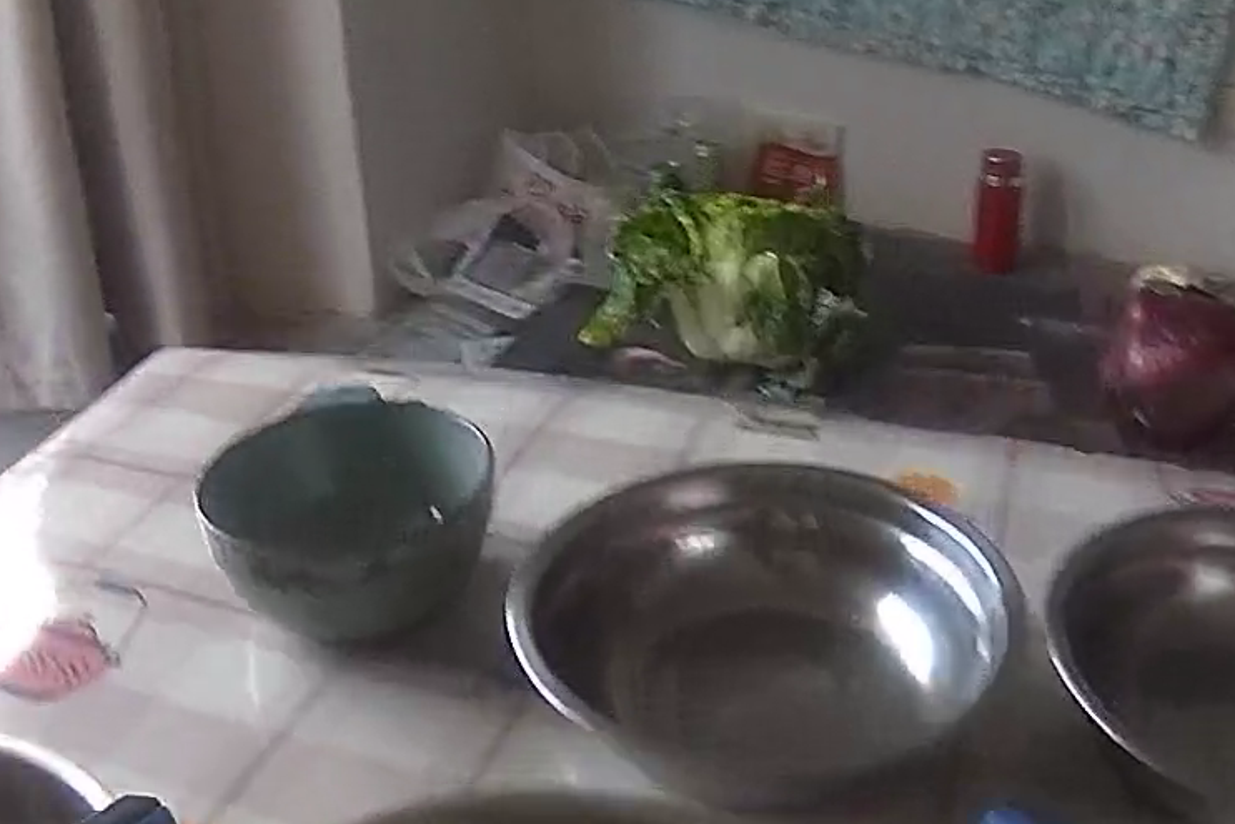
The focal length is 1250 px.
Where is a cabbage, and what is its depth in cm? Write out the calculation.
Pixel: (753, 275)
Edge pixels: (612, 262), (854, 297)
Span in the image = √((854 - 612)² + (297 - 262)²) = 245 px
Actual span ≈ 14.7 cm
Depth = focal length × actual span / span in the image = 1250 × 14.7 / 245 = 75.0 cm
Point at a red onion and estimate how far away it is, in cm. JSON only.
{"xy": [1179, 365], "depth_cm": 62.2}
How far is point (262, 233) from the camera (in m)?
1.897
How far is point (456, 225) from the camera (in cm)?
197.0
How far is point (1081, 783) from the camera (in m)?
0.380
